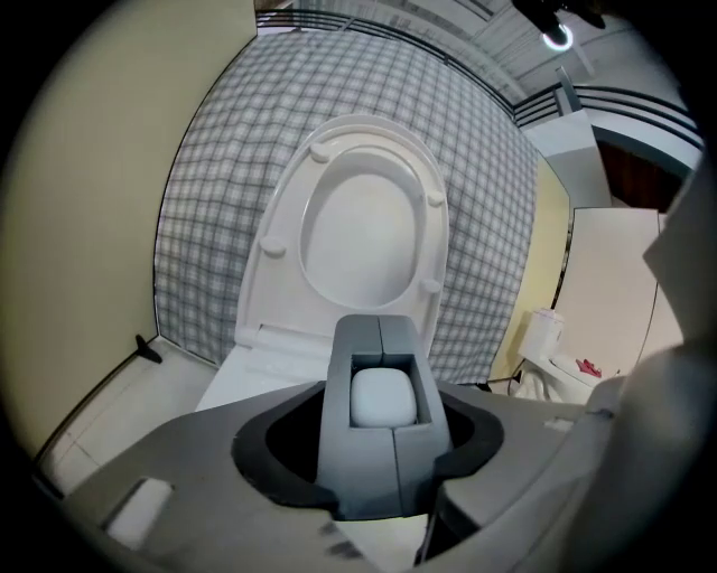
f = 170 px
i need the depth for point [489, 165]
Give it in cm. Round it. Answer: About 59 cm.
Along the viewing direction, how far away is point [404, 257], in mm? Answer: Maybe 351 mm.
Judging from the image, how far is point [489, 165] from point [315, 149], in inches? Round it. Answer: roughly 33 in
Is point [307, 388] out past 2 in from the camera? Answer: Yes.
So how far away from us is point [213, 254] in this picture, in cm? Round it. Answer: Roughly 48 cm from the viewpoint.
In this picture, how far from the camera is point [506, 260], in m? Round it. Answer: It's 0.74 m away.
